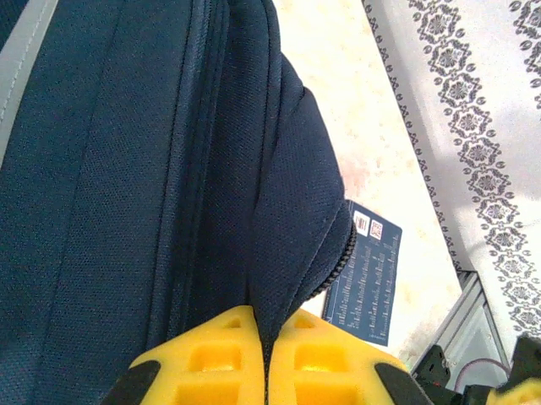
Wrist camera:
<question>How far is the surface at (131, 154) from me, looking through this camera (cm)? Return JSON.</question>
<answer>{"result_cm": 10.2}</answer>
<question>Between the surface at (256, 99) and the surface at (131, 154), how far is it (cm)? Return JSON.</question>
<answer>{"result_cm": 4.3}</answer>
<question>For the surface at (131, 121) and the surface at (357, 268), which is farther from the camera? Return JSON.</question>
<answer>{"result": "surface at (357, 268)"}</answer>
<question>Depth-wise, which is further back, the surface at (364, 267) or the surface at (363, 50)? Return JSON.</question>
<answer>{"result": "surface at (363, 50)"}</answer>
